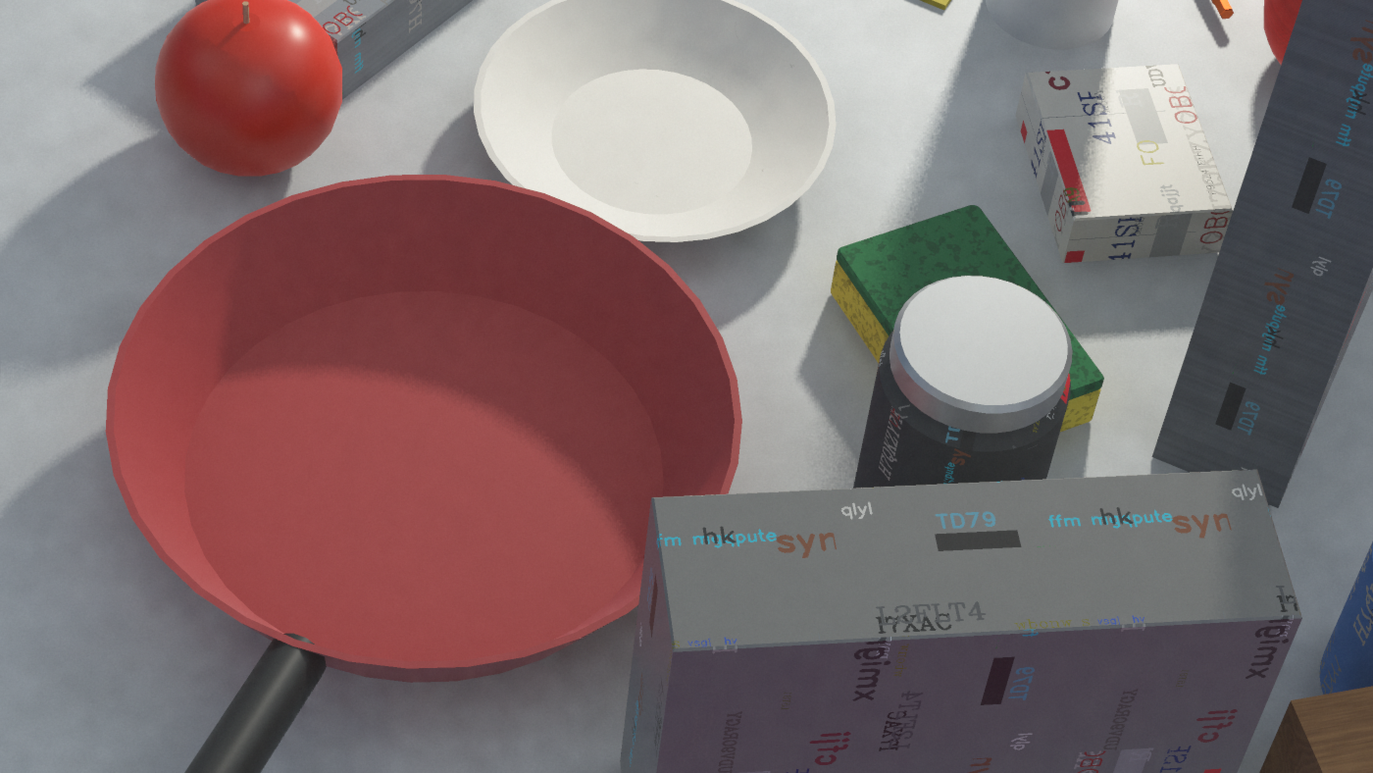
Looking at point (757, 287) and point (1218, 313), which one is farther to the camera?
point (757, 287)

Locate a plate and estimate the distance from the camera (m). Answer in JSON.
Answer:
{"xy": [656, 113], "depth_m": 1.279}

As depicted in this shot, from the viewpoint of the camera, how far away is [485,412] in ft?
3.83

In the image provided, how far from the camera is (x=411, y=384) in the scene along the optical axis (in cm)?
117.2

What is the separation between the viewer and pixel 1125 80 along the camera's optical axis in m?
1.28

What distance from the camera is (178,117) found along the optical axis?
1.20m

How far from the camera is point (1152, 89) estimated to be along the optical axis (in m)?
1.28

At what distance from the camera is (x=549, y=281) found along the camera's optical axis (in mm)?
1195

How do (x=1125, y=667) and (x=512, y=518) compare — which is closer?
(x=1125, y=667)

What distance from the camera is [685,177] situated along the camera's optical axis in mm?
1256

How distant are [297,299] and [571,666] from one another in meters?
0.20

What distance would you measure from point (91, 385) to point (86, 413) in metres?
0.01

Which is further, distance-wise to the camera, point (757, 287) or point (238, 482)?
point (757, 287)

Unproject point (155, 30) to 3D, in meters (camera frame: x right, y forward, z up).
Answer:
(-0.234, 1.292, 0.156)

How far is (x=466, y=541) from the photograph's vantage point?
1125mm

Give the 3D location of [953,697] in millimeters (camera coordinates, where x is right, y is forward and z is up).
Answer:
(87, 952, -101)

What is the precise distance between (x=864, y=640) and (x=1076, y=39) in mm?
487

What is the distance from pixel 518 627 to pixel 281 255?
18.9cm
